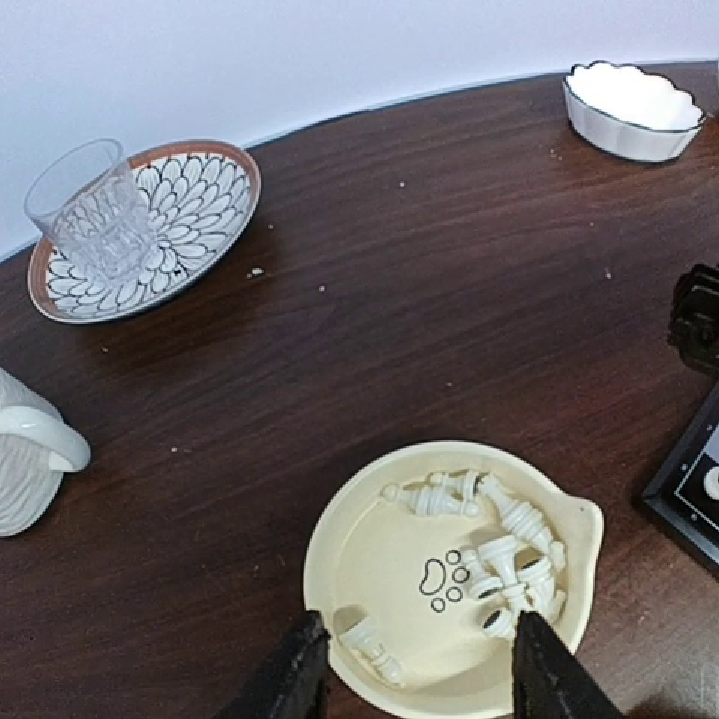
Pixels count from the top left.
how far left right up down to get on the patterned plate at (198, 186)
a) left by 0.194 meters, then down by 0.075 meters
b) right by 0.194 meters, then up by 0.075 meters
c) left by 0.194 meters, then up by 0.075 meters
d) right by 0.194 meters, then down by 0.075 meters

c

Is the gripper currently to the right of the white mug at (2, 448), so that it must move left?
a) No
b) Yes

b

would 0.5 meters of forward travel leave the gripper short of the patterned plate at (198, 186)
a) No
b) Yes

a

